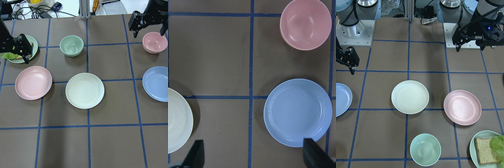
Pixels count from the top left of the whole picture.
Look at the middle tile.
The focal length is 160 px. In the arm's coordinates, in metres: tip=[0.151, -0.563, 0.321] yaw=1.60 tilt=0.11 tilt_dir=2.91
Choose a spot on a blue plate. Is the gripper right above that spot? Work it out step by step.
Blue plate: at (297, 112)
Spot straight below the gripper: (242, 103)
Offset right in the picture ≈ 0.164 m
Offset up in the picture ≈ -0.028 m
Picture right, in the arm's axes = (cos(yaw), sin(yaw)) = (cos(1.60), sin(1.60)) = (-0.029, 1.000)
Picture up, in the arm's axes = (-sin(yaw), cos(yaw)) = (-1.000, -0.029)
Move = offset right × picture right + offset up × picture up = 0.164 × (-0.029, 1.000) + (-0.028) × (-1.000, -0.029) = (0.023, 0.165) m
Target = tip + move = (0.151, -0.563) + (0.023, 0.165) = (0.174, -0.398) m
Distance to move = √(0.023² + 0.165²) = 0.167 m
Lined up (within 0.02 m)? 0.167 ≥ 0.02, so no
